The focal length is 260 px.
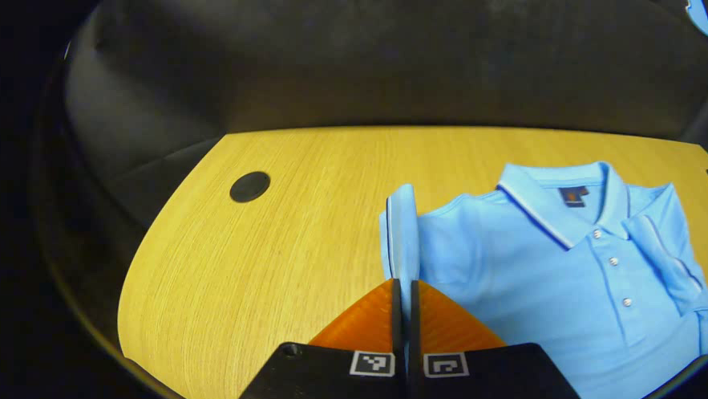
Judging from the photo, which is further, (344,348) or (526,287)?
(526,287)

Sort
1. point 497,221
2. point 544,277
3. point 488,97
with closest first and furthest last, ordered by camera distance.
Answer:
point 544,277, point 497,221, point 488,97

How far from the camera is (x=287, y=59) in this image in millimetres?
258

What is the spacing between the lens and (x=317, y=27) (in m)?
0.220

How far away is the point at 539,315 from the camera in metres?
0.125

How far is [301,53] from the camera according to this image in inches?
9.84

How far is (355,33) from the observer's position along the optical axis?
0.730 ft

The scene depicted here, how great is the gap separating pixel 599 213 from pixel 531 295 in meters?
0.131

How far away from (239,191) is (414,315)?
0.251m

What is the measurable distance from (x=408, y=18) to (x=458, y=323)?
29.2 centimetres

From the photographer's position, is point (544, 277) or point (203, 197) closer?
point (544, 277)

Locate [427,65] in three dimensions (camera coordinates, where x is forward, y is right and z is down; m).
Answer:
(0.244, 0.077, -0.172)

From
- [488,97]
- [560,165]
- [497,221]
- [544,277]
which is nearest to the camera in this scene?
[544,277]

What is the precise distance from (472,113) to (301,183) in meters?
0.235

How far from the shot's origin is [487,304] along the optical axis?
0.147 meters

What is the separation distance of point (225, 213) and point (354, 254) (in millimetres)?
155

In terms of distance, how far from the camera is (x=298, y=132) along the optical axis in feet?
1.160

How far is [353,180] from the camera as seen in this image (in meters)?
0.270

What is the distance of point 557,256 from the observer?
5.98 inches

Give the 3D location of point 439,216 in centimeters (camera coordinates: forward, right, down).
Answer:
(21.4, 7.4, 1.8)

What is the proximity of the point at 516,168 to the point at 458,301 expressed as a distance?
0.550ft

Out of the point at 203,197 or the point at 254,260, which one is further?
the point at 203,197

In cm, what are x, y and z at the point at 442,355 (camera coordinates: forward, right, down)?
(6.5, 2.4, 5.8)
